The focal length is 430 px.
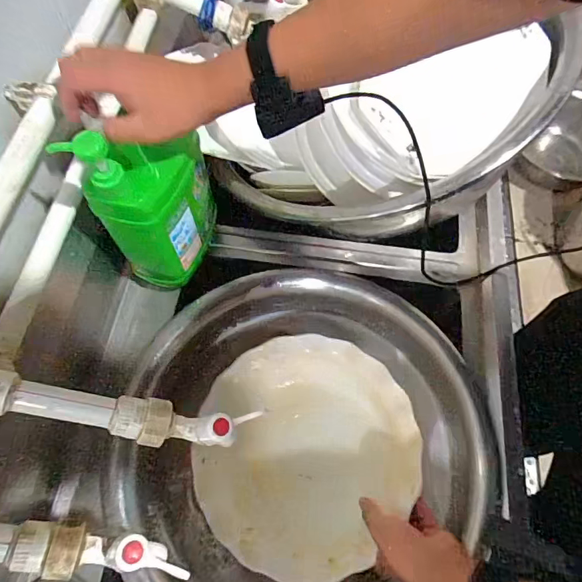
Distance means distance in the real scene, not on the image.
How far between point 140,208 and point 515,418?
0.509 metres

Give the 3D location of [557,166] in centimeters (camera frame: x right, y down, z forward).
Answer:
(97.4, -45.6, 158.2)

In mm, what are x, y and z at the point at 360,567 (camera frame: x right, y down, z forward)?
(78, 310, 487)

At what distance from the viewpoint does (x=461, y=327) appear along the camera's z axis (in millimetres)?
621

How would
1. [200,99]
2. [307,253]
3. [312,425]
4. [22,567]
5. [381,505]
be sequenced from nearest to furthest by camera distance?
[22,567]
[200,99]
[381,505]
[312,425]
[307,253]

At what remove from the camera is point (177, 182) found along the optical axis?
0.489 metres

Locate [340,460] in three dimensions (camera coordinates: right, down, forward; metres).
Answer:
(0.066, 0.225, 0.574)

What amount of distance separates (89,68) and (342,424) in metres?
0.495

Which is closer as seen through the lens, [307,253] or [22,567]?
[22,567]

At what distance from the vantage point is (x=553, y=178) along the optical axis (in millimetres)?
1578

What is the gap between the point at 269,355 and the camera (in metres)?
0.618

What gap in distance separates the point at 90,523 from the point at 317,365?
0.332 m

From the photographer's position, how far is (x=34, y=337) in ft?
1.769

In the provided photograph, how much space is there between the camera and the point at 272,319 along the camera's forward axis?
661mm

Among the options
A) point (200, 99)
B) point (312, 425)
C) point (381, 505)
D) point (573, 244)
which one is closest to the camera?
point (200, 99)

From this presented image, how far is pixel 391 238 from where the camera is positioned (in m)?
0.679

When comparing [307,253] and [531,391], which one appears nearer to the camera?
[531,391]

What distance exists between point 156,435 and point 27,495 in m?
0.227

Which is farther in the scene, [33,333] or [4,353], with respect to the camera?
[33,333]

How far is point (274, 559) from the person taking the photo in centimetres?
51.4

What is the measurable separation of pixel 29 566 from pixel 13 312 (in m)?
0.228

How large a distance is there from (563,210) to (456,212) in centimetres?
116.5

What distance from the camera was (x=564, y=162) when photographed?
1.576 metres
